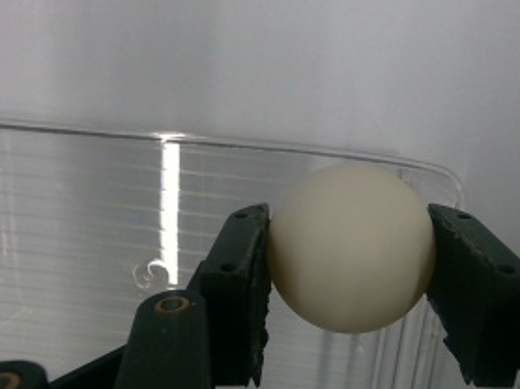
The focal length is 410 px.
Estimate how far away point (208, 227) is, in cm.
21.4
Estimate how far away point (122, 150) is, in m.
0.206
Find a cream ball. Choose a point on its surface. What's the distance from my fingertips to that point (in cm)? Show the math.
Where the fingertips would meet: at (347, 238), depth ≈ 11.4 cm
Cream ball: at (350, 245), depth ≈ 7.7 cm
Forward = object depth - fingertip depth = 7.7 - 11.4 = -3.7 cm
Right of the fingertips ≈ -0.2 cm
Down from the fingertips ≈ -0.1 cm
Straight-line distance = sqrt(forward^2 + right^2 + down^2) = sqrt((-3.7)^2 + (-0.2)^2 + (-0.1)^2) = 3.7 cm
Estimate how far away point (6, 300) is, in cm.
23.3
